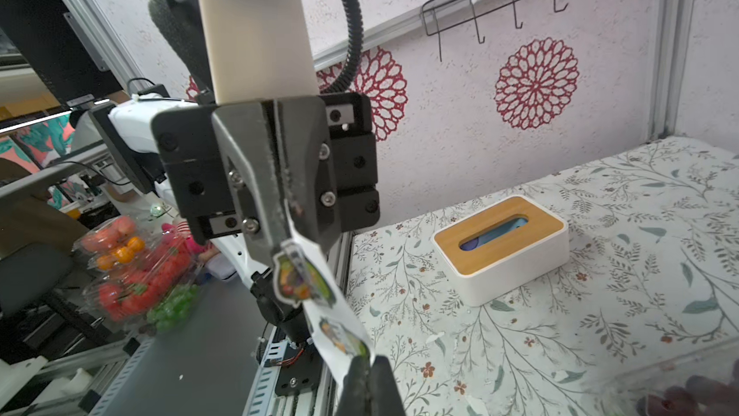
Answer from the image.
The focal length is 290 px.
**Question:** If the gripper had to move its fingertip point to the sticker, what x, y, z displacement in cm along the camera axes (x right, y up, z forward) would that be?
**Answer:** (-0.8, 1.1, -0.2)

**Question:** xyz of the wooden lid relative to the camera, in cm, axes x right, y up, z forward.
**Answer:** (19.5, -5.5, 44.2)

